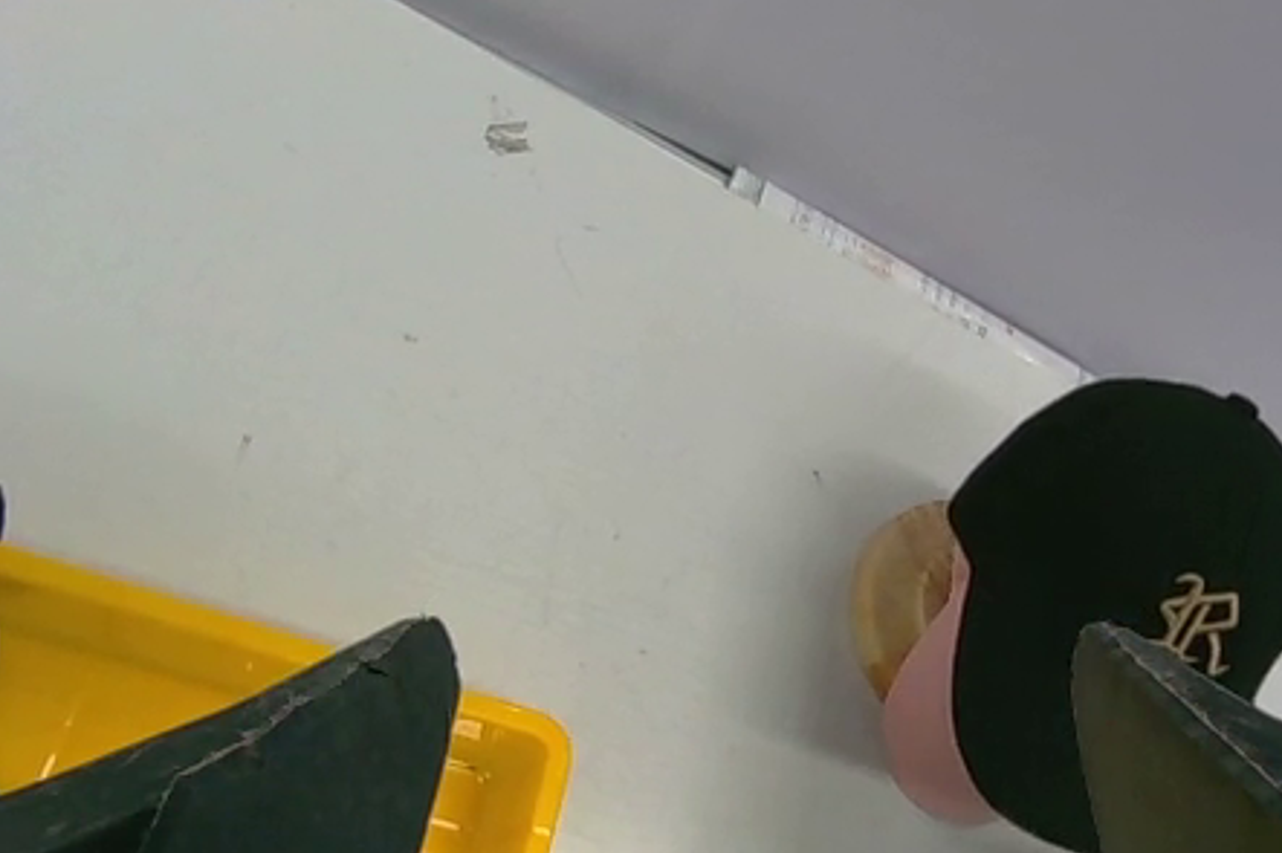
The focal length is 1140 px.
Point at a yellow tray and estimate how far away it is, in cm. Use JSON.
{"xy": [105, 663], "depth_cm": 45.8}
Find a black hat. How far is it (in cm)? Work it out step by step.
Pixel: (1147, 510)
Edge pixels: (958, 740), (1266, 427)
Apparent span = √((1266 - 958)² + (740 - 427)²) = 439 px
Physical span ≈ 20.6 cm
Distance from the camera = focal length × physical span / apparent span = 1140 × 20.6 / 439 = 53.5 cm
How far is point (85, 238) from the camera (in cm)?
51.6
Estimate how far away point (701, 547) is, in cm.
63.2
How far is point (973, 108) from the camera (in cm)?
68.6
